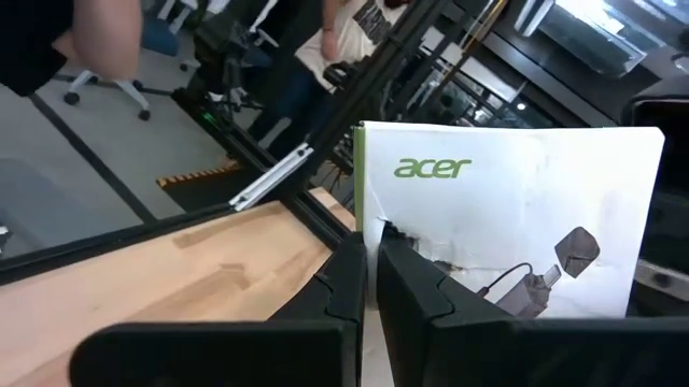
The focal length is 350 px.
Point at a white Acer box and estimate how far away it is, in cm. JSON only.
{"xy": [518, 202], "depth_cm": 10.5}
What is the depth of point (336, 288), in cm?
7.0
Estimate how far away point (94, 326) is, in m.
0.254
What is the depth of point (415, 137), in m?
0.097
